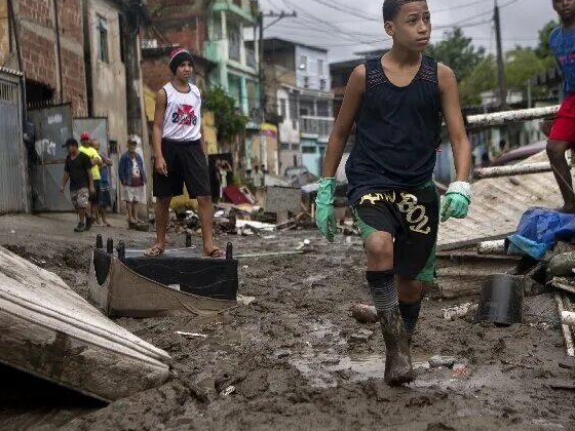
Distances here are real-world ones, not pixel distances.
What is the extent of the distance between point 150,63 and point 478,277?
2901 cm

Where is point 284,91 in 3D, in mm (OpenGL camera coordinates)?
(-149, 8028, -52008)

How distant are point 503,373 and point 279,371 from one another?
105 cm

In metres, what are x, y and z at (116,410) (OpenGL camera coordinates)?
(-0.62, -0.71, -2.85)

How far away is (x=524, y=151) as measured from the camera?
14587mm

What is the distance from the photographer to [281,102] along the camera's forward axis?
5156cm

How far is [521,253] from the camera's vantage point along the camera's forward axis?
5.68 m

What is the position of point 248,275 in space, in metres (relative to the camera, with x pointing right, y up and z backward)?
(-0.35, -0.55, -7.14)

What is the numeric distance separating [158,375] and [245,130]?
36697 mm

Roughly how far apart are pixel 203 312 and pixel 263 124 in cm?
3981

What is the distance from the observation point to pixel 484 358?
391cm

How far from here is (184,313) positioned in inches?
190

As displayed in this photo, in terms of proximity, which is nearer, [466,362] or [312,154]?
[466,362]

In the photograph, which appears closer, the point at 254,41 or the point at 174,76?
the point at 174,76

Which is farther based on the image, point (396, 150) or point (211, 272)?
point (211, 272)

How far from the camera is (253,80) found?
47043mm

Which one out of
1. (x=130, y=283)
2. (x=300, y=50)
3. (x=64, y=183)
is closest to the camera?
(x=130, y=283)

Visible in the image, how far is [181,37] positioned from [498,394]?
41018 millimetres

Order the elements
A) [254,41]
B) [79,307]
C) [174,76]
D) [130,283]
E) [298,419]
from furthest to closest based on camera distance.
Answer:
[254,41], [174,76], [130,283], [79,307], [298,419]

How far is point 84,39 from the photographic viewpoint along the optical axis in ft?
70.4

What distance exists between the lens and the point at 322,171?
12.4 ft

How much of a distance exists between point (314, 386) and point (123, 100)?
21658 mm

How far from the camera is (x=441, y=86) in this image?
3.53 meters
